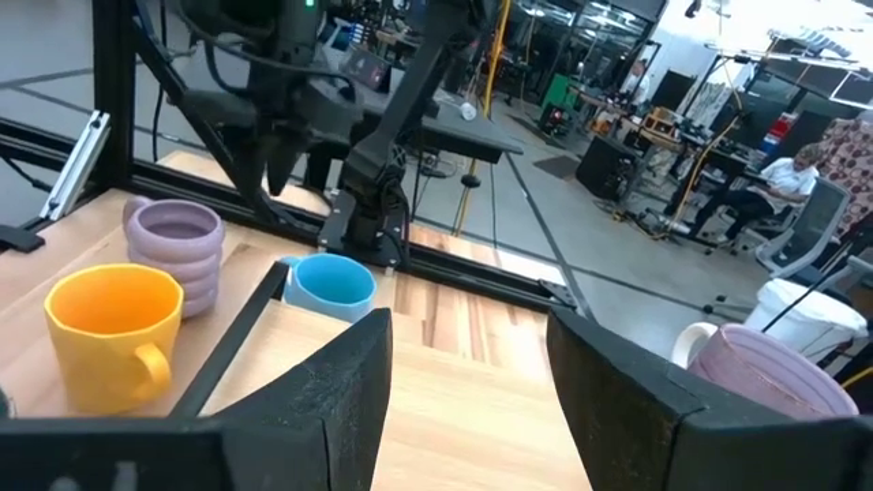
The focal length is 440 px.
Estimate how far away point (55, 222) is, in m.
0.53
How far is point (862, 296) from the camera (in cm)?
275.5
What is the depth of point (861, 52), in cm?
429.8
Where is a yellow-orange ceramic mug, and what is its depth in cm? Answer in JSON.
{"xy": [113, 306], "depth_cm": 37.1}
